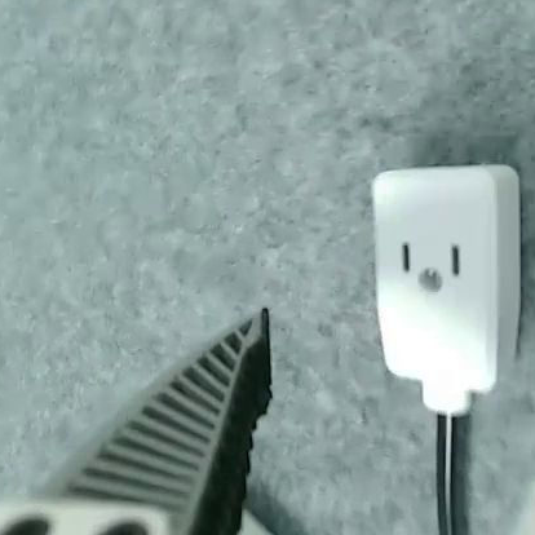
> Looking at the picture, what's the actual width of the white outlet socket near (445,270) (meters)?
0.035 meters
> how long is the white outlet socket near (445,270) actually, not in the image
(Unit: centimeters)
Probably 6.0 centimeters.
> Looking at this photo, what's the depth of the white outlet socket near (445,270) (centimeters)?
13.7 centimeters from the camera.
